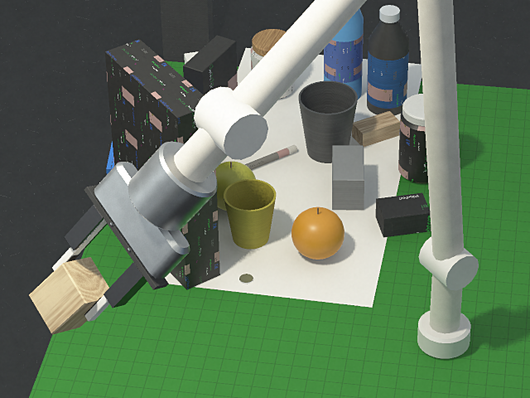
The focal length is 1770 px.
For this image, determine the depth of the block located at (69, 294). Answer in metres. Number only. 1.89
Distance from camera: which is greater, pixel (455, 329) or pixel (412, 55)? pixel (412, 55)
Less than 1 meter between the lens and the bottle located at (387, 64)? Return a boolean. false
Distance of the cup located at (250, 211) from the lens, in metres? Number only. 2.44
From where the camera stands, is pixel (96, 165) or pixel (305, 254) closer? pixel (305, 254)
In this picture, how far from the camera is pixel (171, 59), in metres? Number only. 4.26
